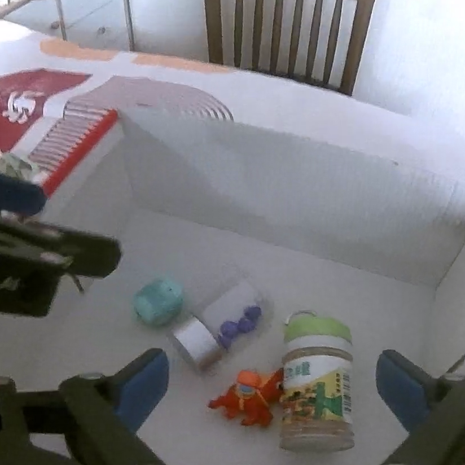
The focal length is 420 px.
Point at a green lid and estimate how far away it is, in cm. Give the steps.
Position in the image: (303, 325)
Edge pixels: (284, 328), (349, 328)
Apparent size = 349 - 284 = 65 px
Physical size ~ 4.1 cm
Distance = focal length * physical size / apparent size = 420 * 4.1 / 65 = 26.5 cm
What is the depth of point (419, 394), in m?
0.096
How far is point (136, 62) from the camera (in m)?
0.530
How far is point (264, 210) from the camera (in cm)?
32.1
